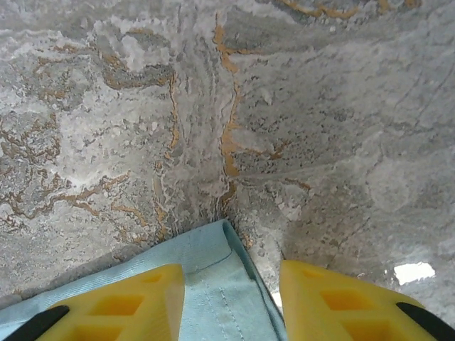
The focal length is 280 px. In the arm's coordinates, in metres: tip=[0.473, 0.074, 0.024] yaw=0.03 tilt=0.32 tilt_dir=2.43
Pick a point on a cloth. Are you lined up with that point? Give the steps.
Cloth: at (228, 305)
Spot straight below the gripper: (234, 268)
Offset right in the image ≈ -0.004 m
Offset up in the image ≈ -0.018 m
Image right, in the arm's axes = (cos(yaw), sin(yaw)) = (cos(0.03), sin(0.03)) = (1.000, 0.030)
Image up, in the arm's axes = (-sin(yaw), cos(yaw)) = (-0.030, 1.000)
Move = offset right · image right + offset up · image up = -0.004 · (1.000, 0.030) + (-0.018) · (-0.030, 1.000) = (-0.003, -0.018) m
Target = tip + move = (0.473, 0.074) + (-0.003, -0.018) = (0.470, 0.056) m
Length of the move = √((-0.003)² + (-0.018)²) = 0.018 m
Lined up (within 0.02 m)? 0.018 < 0.02, so yes
